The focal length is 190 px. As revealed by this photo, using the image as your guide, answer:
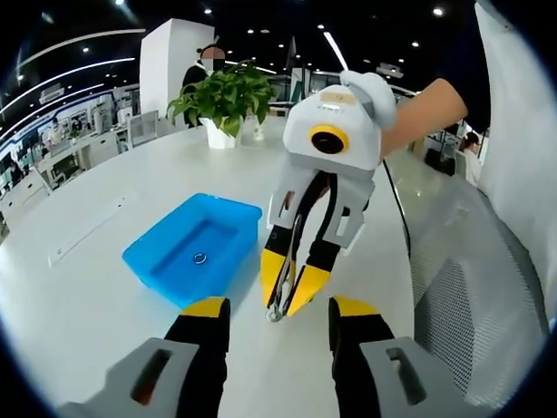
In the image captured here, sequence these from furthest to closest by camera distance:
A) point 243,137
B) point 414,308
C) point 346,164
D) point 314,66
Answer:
point 314,66, point 243,137, point 414,308, point 346,164

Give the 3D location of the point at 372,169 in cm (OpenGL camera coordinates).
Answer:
(7.2, 3.1, -13.3)

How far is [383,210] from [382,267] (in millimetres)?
175

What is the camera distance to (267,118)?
1562mm

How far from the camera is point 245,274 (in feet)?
0.77

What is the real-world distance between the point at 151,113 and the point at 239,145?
2.05 m

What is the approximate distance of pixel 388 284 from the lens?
22.2 cm

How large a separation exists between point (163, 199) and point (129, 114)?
11.073ft

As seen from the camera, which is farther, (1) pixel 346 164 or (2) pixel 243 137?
(2) pixel 243 137

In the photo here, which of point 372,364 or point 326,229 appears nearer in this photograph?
point 372,364

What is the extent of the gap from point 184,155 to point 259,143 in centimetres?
31.0

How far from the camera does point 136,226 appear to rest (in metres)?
0.29

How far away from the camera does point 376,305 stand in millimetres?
196

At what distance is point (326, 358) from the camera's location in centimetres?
14.4

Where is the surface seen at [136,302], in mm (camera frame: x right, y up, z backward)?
(-179, -116, -170)

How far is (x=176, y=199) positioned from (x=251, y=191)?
0.550 ft

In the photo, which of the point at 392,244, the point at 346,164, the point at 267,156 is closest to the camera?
the point at 346,164

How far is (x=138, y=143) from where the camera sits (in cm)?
183.2

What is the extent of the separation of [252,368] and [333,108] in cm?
22.4

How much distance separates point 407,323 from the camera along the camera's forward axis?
0.17 meters

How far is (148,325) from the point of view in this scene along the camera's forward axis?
0.490ft

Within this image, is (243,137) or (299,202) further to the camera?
(243,137)

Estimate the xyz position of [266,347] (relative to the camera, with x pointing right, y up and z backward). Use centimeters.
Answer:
(-1.2, -13.8, -15.4)
